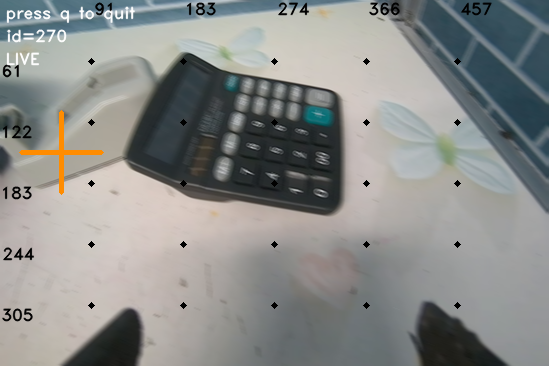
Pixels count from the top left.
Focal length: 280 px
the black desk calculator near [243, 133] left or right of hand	left
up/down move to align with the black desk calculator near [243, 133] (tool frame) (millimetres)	up by 7
